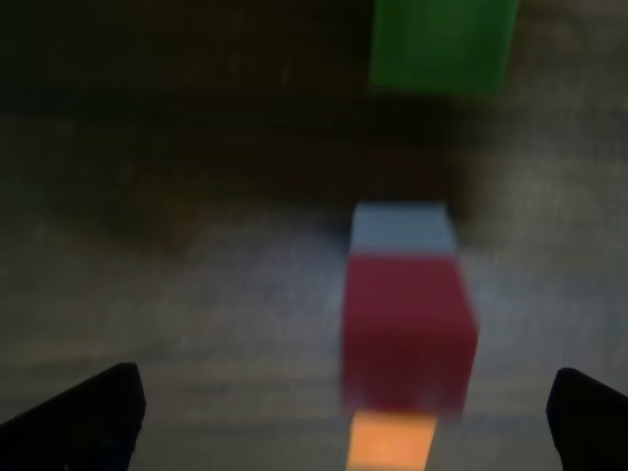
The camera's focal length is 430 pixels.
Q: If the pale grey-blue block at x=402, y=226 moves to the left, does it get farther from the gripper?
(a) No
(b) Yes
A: a
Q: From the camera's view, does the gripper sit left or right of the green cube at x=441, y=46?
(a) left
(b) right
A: a
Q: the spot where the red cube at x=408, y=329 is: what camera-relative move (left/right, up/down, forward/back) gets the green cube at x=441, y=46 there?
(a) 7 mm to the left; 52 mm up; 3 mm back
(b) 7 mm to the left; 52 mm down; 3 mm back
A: b
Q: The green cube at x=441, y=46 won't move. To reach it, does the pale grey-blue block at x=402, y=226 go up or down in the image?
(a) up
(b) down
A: a
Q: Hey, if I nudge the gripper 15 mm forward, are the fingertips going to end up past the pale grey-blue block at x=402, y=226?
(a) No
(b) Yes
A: a
